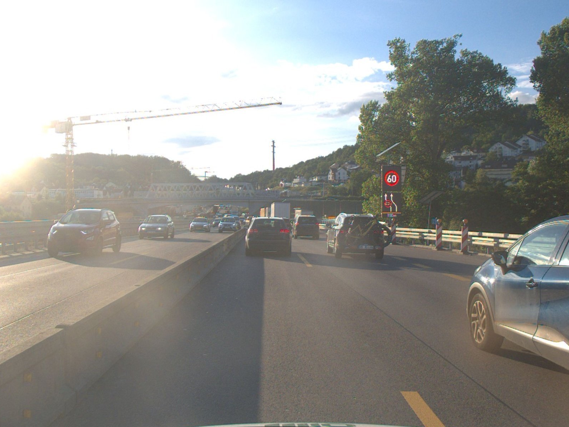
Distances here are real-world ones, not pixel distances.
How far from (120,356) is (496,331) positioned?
4.07m

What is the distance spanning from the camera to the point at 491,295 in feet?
21.2

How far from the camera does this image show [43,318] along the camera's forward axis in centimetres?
826

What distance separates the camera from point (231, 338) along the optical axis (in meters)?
7.14

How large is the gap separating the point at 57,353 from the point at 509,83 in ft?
257

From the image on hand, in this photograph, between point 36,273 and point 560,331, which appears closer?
point 560,331

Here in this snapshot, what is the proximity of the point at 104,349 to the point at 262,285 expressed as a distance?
713 centimetres

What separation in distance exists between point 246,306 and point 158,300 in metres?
1.91

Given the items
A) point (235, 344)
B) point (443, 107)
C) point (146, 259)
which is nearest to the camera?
point (235, 344)

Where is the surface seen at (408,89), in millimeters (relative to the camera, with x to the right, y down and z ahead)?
(14581, -13869, 67626)

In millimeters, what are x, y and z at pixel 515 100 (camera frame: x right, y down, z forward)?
(26431, -12346, 65916)

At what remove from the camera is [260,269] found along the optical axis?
626 inches

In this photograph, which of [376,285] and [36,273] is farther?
[36,273]

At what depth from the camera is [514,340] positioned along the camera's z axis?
5906 millimetres

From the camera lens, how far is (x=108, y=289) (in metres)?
11.5

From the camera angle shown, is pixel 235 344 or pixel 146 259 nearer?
pixel 235 344

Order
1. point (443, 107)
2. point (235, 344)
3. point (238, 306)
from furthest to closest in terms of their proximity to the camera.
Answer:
point (443, 107) → point (238, 306) → point (235, 344)

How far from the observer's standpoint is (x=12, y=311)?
348 inches

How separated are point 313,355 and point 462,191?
65279 millimetres

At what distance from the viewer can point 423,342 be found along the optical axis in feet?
23.0

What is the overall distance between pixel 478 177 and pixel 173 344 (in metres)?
65.5

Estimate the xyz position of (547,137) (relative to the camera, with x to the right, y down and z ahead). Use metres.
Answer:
(33.11, -9.07, 72.43)

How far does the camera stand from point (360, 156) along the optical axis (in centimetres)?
7676
